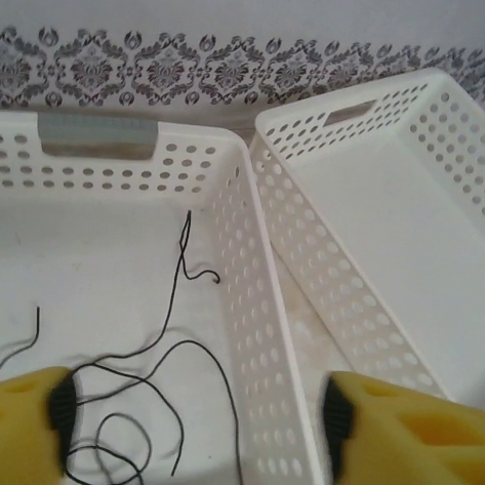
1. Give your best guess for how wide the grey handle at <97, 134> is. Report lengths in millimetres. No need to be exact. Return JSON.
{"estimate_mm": 18}
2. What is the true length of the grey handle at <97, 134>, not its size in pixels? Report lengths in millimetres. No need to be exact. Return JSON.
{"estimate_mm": 77}
